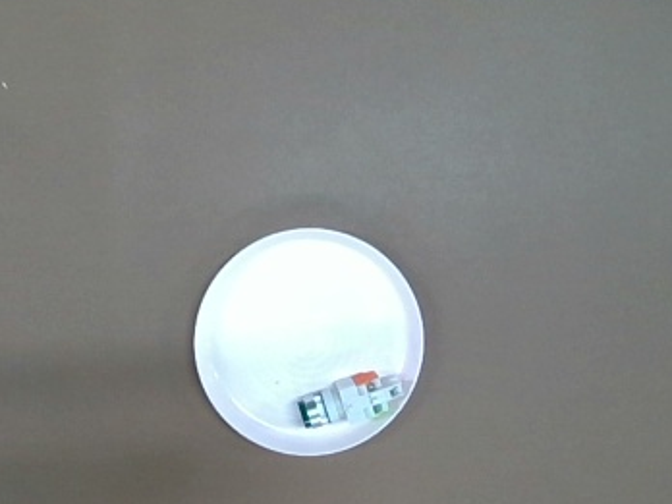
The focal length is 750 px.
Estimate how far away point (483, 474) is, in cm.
63.3
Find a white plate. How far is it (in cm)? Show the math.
Location: (309, 308)
Edge pixels: (308, 228), (308, 454)
Size in pixels = 454 - 228 = 226 px
Actual size ≈ 18.4 cm
Depth = focal length * actual size / size in pixels = 750 * 18.4 / 226 = 61.1 cm
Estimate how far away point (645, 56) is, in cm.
58.5
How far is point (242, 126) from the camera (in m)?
0.60
